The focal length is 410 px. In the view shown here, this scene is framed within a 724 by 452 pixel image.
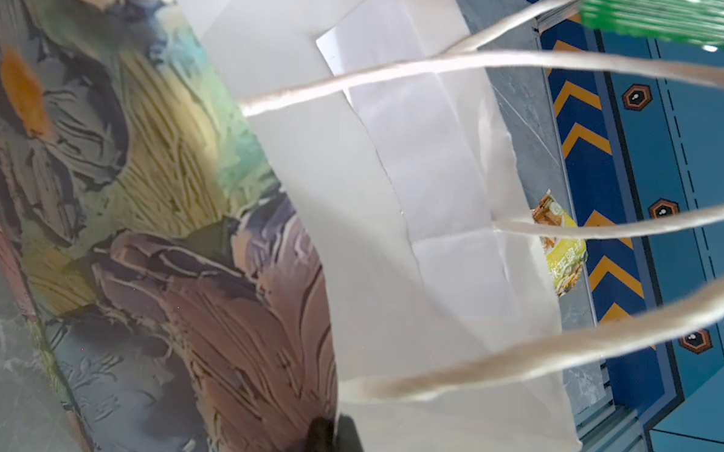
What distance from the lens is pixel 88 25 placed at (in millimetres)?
64

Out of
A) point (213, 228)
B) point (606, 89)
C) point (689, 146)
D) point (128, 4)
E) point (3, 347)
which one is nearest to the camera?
point (128, 4)

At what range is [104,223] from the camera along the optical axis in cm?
10.0

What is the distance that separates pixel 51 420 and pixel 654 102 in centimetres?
91.5

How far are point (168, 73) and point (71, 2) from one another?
0.80 inches

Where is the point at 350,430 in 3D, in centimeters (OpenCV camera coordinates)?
(-0.3, 4.0, 8.8)

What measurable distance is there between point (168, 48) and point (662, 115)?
0.878m

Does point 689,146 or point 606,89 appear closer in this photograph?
point 689,146

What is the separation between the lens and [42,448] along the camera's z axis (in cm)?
25.5

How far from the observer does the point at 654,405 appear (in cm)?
78.8

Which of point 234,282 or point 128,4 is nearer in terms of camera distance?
point 128,4

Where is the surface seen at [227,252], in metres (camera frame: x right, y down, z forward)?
(-0.028, 0.005, 0.084)

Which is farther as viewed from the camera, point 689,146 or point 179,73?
point 689,146

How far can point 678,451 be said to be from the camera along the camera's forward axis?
77.0 centimetres

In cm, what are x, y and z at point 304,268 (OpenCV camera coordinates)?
(-1.2, 0.8, 8.2)

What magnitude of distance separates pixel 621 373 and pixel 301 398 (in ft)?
2.941

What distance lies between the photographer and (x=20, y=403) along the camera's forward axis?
25.1cm

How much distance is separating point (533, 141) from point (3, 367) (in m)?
0.726

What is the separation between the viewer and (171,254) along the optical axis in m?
0.092

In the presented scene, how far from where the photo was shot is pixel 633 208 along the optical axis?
77.5 cm

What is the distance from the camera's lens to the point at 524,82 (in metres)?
0.725

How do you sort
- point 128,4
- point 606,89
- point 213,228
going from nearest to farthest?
point 128,4
point 213,228
point 606,89
